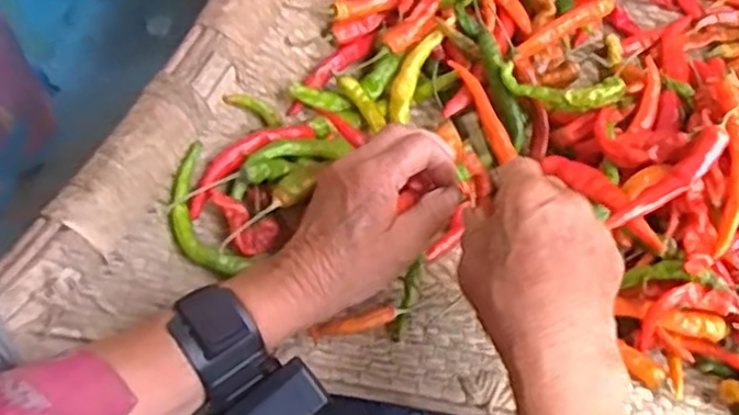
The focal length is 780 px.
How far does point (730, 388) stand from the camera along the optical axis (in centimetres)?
45.6

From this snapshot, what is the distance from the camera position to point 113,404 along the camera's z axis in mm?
392

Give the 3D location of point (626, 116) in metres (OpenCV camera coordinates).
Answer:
(0.185, -0.065, 0.534)

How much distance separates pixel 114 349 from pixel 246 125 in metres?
0.182

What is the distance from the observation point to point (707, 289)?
1.501ft

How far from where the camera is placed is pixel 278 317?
0.430 meters

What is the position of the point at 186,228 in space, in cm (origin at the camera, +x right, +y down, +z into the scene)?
(-10.4, 1.1, 48.1)

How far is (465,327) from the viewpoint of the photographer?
0.491 metres

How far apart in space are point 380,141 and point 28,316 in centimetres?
20.6

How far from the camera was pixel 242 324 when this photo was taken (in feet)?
1.366

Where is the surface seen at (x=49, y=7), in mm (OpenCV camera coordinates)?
(-386, -251, 1011)

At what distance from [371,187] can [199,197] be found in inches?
4.54

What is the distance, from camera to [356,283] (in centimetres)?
43.8

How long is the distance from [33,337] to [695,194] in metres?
0.383

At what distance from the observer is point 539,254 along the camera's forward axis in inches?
14.05

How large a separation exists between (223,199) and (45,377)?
0.144 metres

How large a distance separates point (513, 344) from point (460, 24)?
31.0 cm

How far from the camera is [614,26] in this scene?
0.613 m
